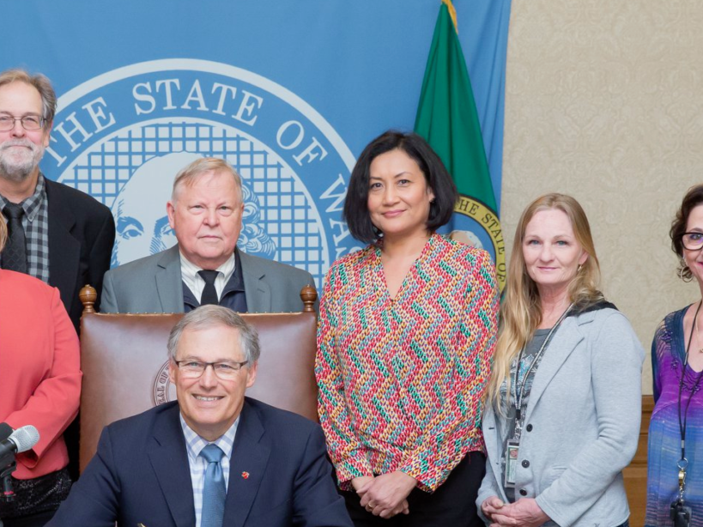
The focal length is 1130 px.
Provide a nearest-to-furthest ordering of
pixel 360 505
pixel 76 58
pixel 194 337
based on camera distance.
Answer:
1. pixel 194 337
2. pixel 360 505
3. pixel 76 58

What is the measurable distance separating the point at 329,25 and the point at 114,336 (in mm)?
1800

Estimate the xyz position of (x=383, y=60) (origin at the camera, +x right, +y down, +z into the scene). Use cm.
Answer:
(12, -77, 434)

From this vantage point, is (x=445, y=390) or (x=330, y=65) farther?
(x=330, y=65)

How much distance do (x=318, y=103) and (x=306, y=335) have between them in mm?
1508

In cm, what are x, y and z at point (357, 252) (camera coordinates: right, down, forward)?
(2, -3, 311)

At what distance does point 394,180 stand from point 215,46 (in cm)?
155

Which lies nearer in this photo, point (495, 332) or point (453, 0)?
point (495, 332)

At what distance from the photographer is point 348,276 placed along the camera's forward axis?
300 cm

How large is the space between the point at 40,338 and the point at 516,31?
2.47 meters

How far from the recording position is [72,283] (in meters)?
3.18

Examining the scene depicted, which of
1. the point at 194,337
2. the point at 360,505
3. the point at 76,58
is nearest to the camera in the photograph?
the point at 194,337

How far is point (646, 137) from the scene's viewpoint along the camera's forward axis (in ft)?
14.9

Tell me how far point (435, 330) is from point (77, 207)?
1.16 meters

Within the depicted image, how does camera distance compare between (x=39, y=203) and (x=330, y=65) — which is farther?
(x=330, y=65)

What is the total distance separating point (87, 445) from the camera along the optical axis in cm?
293

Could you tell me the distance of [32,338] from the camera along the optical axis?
275 centimetres

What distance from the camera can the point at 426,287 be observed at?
289cm

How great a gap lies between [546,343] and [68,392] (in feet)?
3.90

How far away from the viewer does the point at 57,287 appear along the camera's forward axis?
3.15 metres

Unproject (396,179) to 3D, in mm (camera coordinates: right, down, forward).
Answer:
(116, -217, 2979)

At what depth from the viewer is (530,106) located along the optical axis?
14.8 ft

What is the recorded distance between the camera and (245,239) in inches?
169
